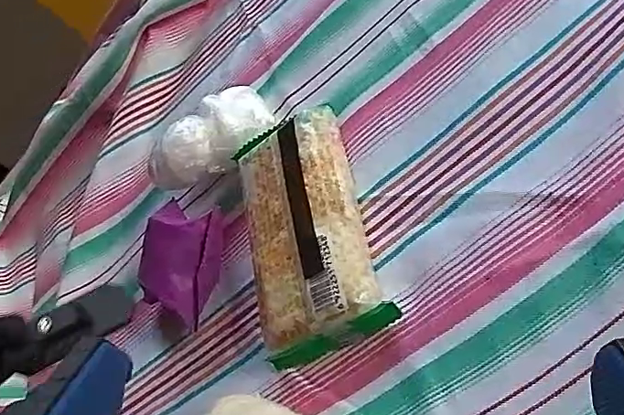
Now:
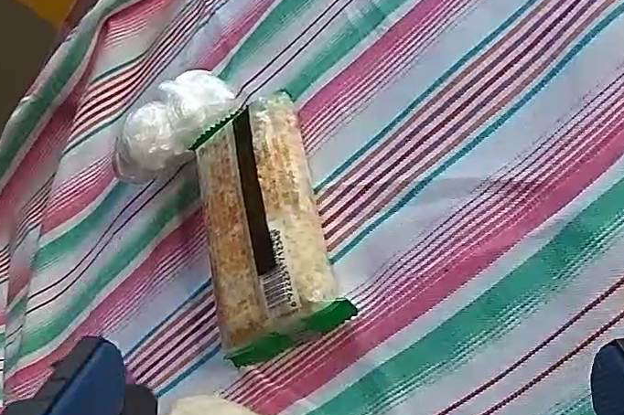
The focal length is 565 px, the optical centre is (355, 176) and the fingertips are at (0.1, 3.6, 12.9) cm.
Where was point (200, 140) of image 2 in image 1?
[243, 151]
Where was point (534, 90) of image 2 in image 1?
[573, 110]
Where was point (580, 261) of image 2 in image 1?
[615, 271]
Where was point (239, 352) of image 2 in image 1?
[281, 354]
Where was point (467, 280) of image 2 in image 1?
[507, 288]
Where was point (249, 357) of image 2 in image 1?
[290, 359]
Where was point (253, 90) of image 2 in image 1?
[297, 102]
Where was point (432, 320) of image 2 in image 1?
[472, 325]
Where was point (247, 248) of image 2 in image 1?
[293, 253]
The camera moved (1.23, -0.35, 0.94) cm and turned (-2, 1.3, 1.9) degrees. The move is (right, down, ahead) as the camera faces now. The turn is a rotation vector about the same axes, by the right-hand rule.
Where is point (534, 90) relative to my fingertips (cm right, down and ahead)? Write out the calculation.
In image 1: (573, 110)
Lens distortion: too large to triangulate
Depth by eye ≈ 18.4 cm
Right of the camera ≈ 6.1 cm
Down from the camera ≈ -2.9 cm
From the fingertips = (right, down, depth) − fingertips = (6.1, -2.9, 18.4) − (0.1, 3.6, 12.9) = (6.0, -6.5, 5.5) cm
If I closed now, would that point be between the fingertips? no
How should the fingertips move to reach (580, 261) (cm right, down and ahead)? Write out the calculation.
In image 1: (615, 271)
Lens distortion: too large to triangulate
Depth by eye ≈ 15.5 cm
Right of the camera ≈ 6.6 cm
Down from the camera ≈ 2.5 cm
From the fingertips = (right, down, depth) − fingertips = (6.6, 2.5, 15.5) − (0.1, 3.6, 12.9) = (6.5, -1.1, 2.6) cm
If I closed now, would that point be between the fingertips? no
